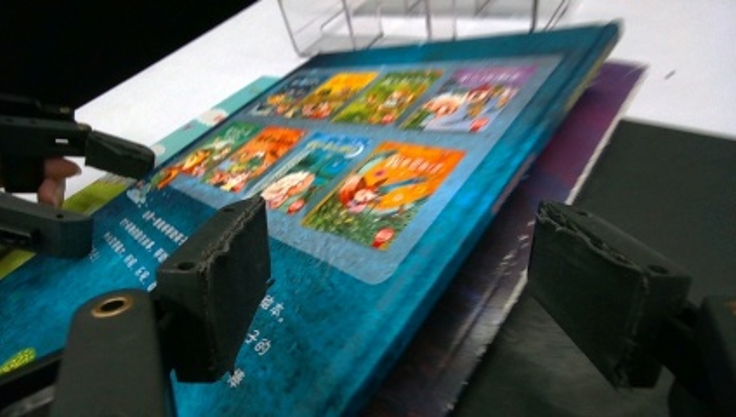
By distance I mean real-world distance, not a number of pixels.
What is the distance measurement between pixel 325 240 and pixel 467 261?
52 millimetres

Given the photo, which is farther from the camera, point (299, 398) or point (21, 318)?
point (21, 318)

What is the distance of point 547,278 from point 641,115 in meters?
0.205

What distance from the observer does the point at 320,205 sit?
0.513ft

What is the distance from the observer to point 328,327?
112mm

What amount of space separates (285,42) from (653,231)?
41.6cm

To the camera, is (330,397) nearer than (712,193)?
Yes

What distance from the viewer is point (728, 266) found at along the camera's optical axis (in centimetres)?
12.1

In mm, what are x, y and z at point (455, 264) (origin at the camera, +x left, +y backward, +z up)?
(-27, -117, -18)

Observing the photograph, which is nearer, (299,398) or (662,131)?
(299,398)

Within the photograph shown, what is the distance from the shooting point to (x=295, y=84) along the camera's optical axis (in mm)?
271

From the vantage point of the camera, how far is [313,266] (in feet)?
0.433

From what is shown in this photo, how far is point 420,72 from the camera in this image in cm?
22.1

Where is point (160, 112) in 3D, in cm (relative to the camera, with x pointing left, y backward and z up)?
(21.1, -38.4, 9.8)

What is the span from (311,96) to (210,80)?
0.221 meters

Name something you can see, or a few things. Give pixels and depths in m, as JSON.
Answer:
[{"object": "purple book", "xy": [556, 183], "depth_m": 0.149}]

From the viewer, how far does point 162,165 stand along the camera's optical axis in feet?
0.781

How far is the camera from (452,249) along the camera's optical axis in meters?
0.118
